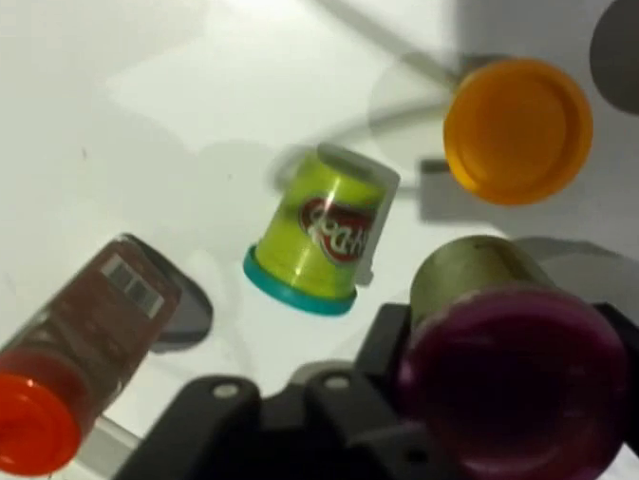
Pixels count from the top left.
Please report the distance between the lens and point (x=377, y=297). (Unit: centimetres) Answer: 33.3 centimetres
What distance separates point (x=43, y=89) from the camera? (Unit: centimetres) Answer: 31.2 centimetres
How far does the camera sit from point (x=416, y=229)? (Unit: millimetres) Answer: 316 millimetres
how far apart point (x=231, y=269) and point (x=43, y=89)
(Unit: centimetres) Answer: 11.3 centimetres
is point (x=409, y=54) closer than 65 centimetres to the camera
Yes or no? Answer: yes
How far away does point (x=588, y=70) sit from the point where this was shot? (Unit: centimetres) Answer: 27.9 centimetres
